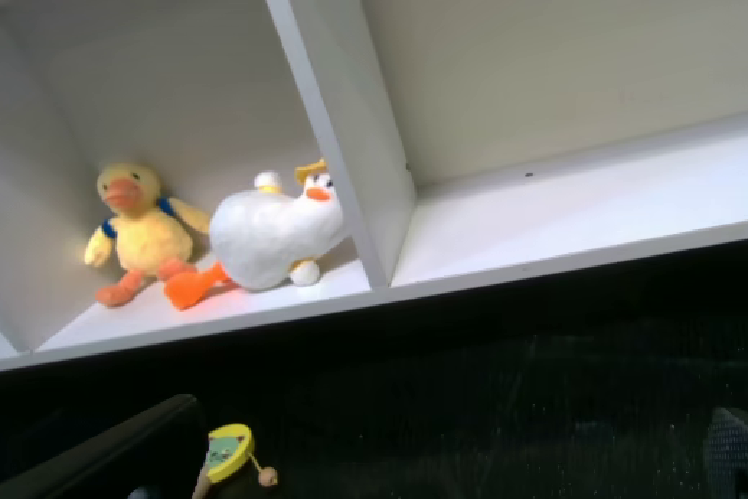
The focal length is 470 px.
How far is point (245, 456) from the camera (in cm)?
33.1
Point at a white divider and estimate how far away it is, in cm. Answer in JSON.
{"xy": [322, 26], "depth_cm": 29.7}
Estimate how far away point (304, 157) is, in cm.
45.4
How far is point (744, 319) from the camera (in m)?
0.331
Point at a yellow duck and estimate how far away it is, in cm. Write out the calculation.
Pixel: (152, 240)
Endpoints: (137, 292), (157, 176)
Size in the image = sqrt((157 - 137)**2 + (292 - 176)**2) = 118 px
Real size ~ 11.3 cm
Distance from the camera = focal length * real size / size in the image = 470 * 11.3 / 118 = 45.0 cm
